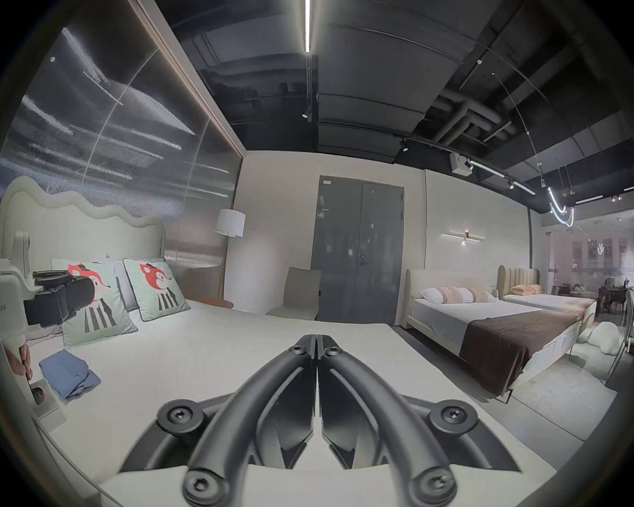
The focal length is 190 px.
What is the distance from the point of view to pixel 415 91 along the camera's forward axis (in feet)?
4.633

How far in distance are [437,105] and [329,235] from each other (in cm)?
284.6

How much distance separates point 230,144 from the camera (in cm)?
253.1

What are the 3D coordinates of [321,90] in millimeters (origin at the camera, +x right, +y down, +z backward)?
(36, -1801, -1668)

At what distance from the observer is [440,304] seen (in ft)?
7.318

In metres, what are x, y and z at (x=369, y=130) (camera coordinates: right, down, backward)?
(0.726, -1.710, -2.290)

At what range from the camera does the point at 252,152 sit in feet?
10.018

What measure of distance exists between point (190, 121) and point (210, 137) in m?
0.478

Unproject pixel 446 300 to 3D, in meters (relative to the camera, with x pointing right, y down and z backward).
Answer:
(1.807, 0.669, -2.288)

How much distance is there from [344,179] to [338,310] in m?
2.099

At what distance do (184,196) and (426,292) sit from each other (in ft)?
11.069

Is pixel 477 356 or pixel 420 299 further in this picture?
pixel 420 299

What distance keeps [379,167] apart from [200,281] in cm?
327.5

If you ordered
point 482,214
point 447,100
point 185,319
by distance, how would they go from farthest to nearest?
point 482,214 → point 447,100 → point 185,319

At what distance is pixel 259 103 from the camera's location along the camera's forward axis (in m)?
2.870

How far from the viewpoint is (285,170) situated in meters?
3.025

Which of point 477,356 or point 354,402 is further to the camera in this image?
point 477,356

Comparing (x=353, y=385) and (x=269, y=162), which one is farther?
(x=269, y=162)

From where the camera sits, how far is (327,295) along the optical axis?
293.8cm

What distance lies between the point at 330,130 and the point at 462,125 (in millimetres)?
2363

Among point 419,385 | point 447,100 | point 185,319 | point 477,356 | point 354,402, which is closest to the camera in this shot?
point 354,402

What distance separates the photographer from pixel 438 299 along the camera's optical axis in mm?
2316

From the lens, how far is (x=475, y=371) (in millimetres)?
1100
